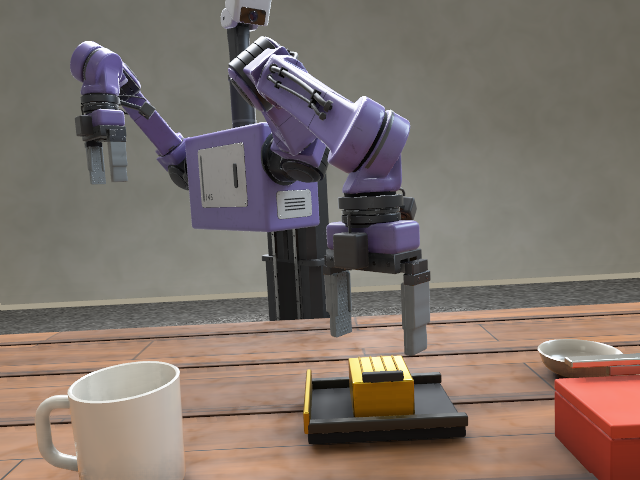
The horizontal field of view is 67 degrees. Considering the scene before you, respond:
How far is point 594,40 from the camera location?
4.704 m

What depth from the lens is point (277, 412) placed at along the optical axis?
528mm

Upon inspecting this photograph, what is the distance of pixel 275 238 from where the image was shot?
1.365 m

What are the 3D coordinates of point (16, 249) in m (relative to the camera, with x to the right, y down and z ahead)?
(-3.080, 0.096, 4.932)

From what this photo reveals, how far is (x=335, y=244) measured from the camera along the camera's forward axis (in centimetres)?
50.4

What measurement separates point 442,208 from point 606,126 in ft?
5.863

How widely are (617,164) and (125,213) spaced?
16.201 ft

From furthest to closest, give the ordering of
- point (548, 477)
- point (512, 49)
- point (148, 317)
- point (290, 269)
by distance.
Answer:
point (512, 49), point (148, 317), point (290, 269), point (548, 477)

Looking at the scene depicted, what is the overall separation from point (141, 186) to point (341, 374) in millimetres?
4658

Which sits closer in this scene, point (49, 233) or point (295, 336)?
point (295, 336)

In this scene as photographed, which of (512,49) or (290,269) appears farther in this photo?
(512,49)

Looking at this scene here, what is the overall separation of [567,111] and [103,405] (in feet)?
17.403

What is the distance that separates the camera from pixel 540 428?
0.469 m

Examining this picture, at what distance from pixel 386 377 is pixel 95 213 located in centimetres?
501.4

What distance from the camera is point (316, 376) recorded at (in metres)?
0.628

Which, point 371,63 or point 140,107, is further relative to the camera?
point 371,63

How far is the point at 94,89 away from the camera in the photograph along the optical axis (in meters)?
0.902

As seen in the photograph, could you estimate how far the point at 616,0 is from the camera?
4.664 m

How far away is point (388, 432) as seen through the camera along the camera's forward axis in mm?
459

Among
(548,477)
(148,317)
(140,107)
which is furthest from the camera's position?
(148,317)

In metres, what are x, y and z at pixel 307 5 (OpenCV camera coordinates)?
(-0.120, -2.256, 4.675)

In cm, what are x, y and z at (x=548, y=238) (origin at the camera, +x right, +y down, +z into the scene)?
(230.8, -1.5, 490.9)

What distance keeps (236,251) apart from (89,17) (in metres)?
2.661
